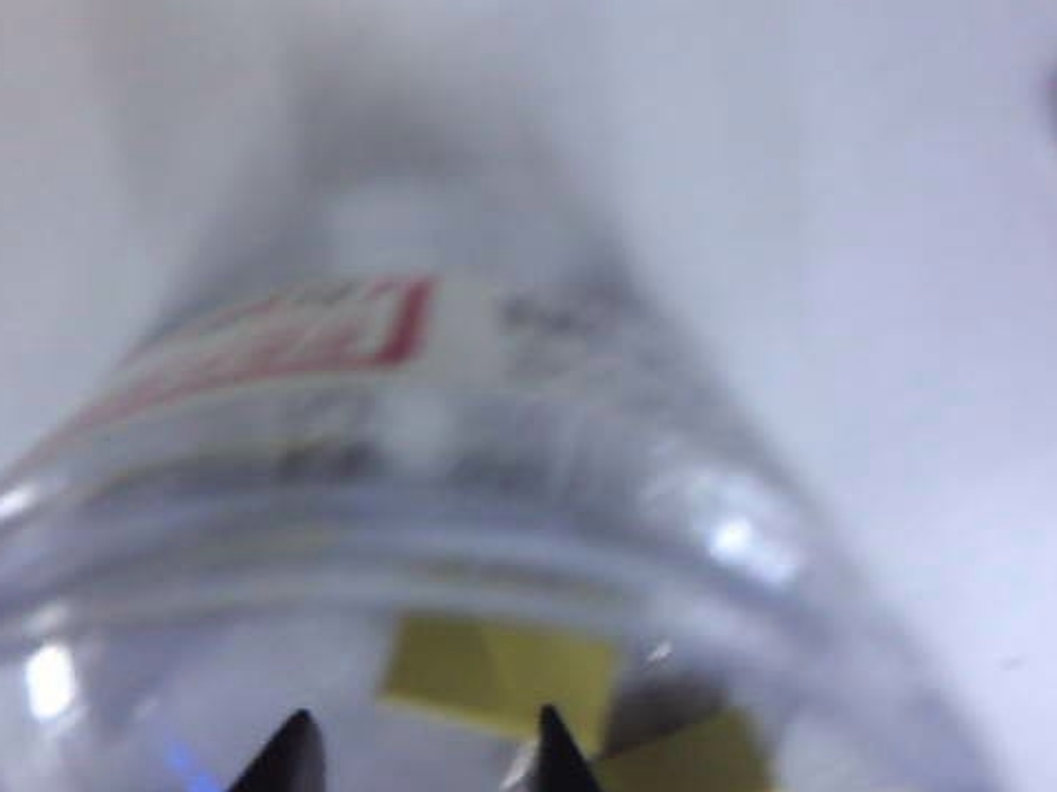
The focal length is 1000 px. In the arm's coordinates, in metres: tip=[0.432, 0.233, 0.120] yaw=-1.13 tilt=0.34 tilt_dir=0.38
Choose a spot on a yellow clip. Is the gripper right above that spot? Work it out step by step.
Yellow clip: pixel (475, 671)
Where the gripper would land: (453, 604)
Gap right in the image ~ 0.002 m
Gap up in the image ~ -0.007 m
Image right, in the arm's axes = (cos(yaw), sin(yaw)) = (cos(-1.13), sin(-1.13)) = (0.427, -0.904)
Image up, in the arm's axes = (-sin(yaw), cos(yaw)) = (0.904, 0.427)
Move = gap right * image right + gap up * image up = 0.002 * (0.427, -0.904) + (-0.007) * (0.904, 0.427) = (-0.005, -0.005) m
Target = tip + move = (0.432, 0.233) + (-0.005, -0.005) = (0.427, 0.228) m
Distance to move = sqrt((-0.005)**2 + (-0.005)**2) = 0.007 m
Lined up (within 0.02 m)? 0.007 < 0.02, so yes
